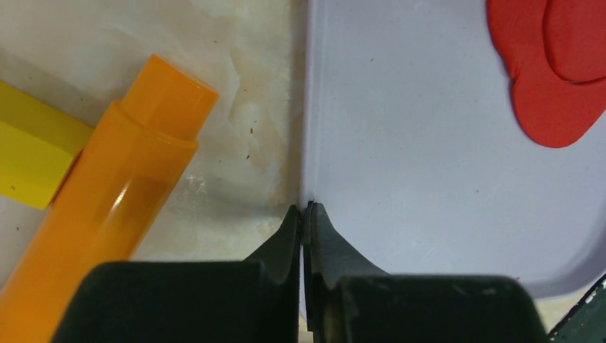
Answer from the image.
Input: If you widened the canvas to add room next to the yellow block seen at (45, 136) on the side away from the orange cylinder seen at (139, 150), which edge would you extend, right or left?
Output: left
Input: Would a rightward swipe starting at the yellow block seen at (45, 136), as seen by the camera, head toward the orange cylinder seen at (139, 150)?
Output: yes
